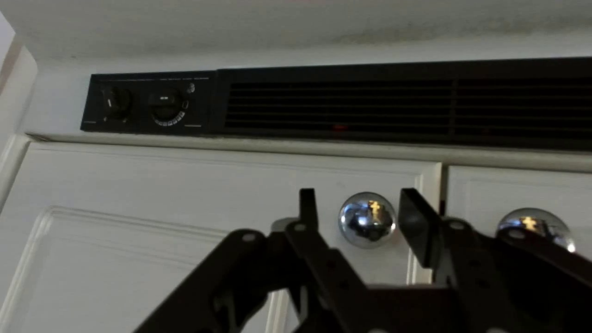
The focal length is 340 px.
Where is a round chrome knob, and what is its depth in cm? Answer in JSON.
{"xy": [368, 219], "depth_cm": 19.0}
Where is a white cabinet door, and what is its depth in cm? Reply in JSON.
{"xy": [139, 185], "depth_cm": 27.0}
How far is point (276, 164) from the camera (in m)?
0.24
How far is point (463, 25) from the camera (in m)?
0.20
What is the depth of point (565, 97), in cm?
18.0
